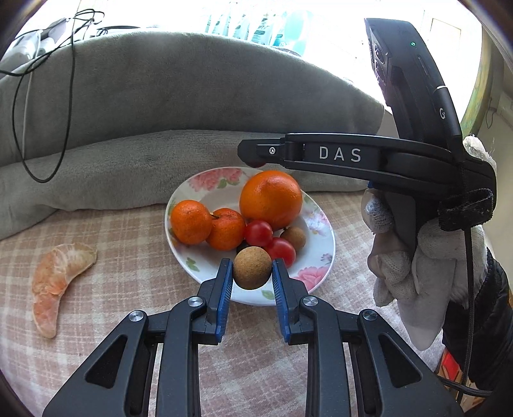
Question: Which way, left or right, should the checked cloth seen at x=112, y=241 be dragged across the image to reach the round brown fruit seen at x=252, y=268?
a: right
b: left
Answer: a

Question: What depth direction, closer to the camera or farther from it, takes the round brown fruit seen at x=252, y=268 to the checked cloth seen at x=112, y=241?
a: closer
b: farther
Answer: b

Question: Getting the checked cloth seen at x=112, y=241 to the small brown fruit seen at x=293, y=237 means moving it which way on screen, right or left?
a: right
b: left
Answer: a

Question: The small brown fruit seen at x=293, y=237 is fixed in place. Closer to the camera or farther from it: which way does the round brown fruit seen at x=252, y=268 have to go to reach it?
a: farther
b: closer
Answer: a

Question: Based on the photo, is the round brown fruit seen at x=252, y=268 narrow enough to grip with fingers that open to 5 cm?
a: Yes
b: No
Answer: a

